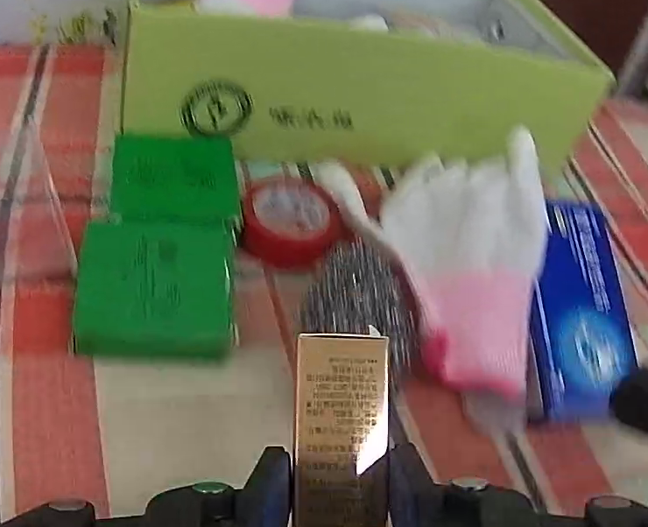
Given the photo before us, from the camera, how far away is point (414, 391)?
26.4 cm

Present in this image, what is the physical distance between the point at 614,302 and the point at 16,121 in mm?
324

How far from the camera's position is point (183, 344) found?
0.781ft

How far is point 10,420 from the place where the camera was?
0.692 ft

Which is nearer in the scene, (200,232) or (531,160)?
(200,232)

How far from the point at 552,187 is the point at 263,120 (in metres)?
0.202

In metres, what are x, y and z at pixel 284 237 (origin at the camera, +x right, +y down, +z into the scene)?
(-0.018, -0.011, 0.287)

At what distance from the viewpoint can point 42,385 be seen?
0.735 ft

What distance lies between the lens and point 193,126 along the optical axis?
317 millimetres

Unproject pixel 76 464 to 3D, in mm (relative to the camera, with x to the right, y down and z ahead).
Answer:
(-86, 69, 207)

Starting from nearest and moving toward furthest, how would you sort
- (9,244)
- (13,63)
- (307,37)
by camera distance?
(9,244)
(307,37)
(13,63)

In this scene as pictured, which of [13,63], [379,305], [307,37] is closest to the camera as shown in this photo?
[379,305]

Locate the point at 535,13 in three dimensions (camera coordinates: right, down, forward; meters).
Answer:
(0.146, -0.177, 0.417)

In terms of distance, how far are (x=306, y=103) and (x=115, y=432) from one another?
7.37 inches

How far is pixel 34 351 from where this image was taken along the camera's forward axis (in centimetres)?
23.4

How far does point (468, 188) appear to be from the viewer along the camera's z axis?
1.025 feet

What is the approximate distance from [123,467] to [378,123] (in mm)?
221

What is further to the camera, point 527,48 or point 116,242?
point 527,48

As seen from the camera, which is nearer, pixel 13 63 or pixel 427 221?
pixel 427 221

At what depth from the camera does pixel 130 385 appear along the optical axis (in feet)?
0.771

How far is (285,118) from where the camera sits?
32.8 cm

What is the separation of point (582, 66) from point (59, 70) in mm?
315
